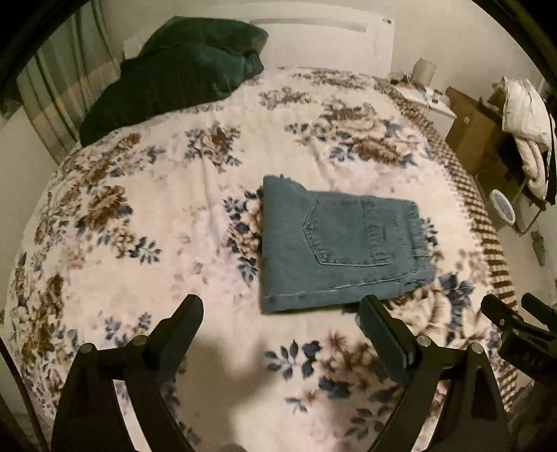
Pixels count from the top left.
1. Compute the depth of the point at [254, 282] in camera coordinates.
Roughly 33.7 cm
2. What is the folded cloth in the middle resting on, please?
A bed with a floral cover
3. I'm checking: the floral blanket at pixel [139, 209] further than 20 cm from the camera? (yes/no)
Yes
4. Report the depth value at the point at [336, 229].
Roughly 35.3 cm
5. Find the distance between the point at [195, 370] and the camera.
Roughly 26.1 cm
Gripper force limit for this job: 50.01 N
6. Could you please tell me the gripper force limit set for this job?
50.01 N
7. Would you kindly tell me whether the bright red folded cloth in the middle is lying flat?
It's flat, but grey, not red.
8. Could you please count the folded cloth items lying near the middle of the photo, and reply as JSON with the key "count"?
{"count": 1}
